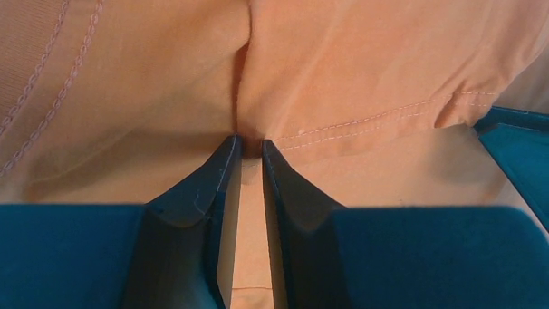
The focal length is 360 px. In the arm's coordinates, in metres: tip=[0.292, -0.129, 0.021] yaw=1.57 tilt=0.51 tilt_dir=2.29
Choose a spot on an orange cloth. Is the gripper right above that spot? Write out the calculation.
Orange cloth: at (338, 22)
Where the gripper would land: (245, 140)
Gap right in the picture ≈ 0.039 m
Gap up in the picture ≈ 0.048 m
Picture right, in the arm's axes = (cos(yaw), sin(yaw)) = (cos(1.57), sin(1.57)) = (0.001, 1.000)
Picture up, in the arm's axes = (-sin(yaw), cos(yaw)) = (-1.000, 0.001)
Move = gap right · picture right + gap up · picture up = 0.039 · (0.001, 1.000) + 0.048 · (-1.000, 0.001) = (-0.048, 0.039) m
New position = tip + move = (0.292, -0.129) + (-0.048, 0.039) = (0.244, -0.090) m
Length of the move = √((-0.048)² + 0.039²) = 0.062 m
Lined up (within 0.02 m)? 0.062 ≥ 0.02, so no
